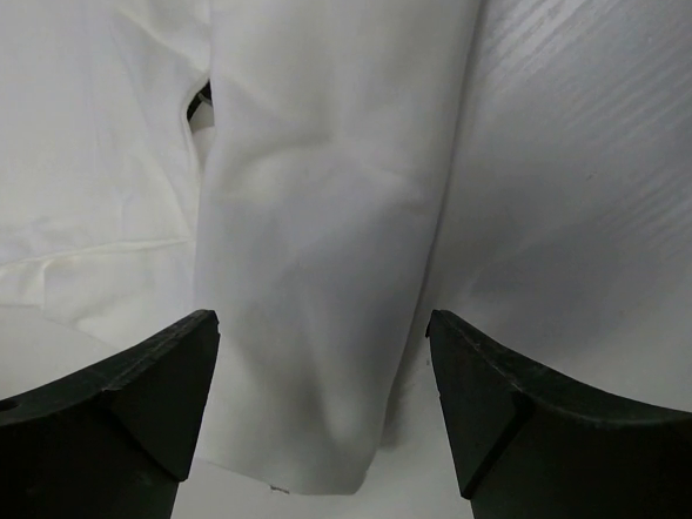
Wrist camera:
| range to the small dark neck label at (200, 98) | 8 inches |
| Distance (pixel (572, 15), pixel (250, 513)) | 11 inches |
| 3D dist the small dark neck label at (200, 98) to pixel (248, 506) | 8 inches |
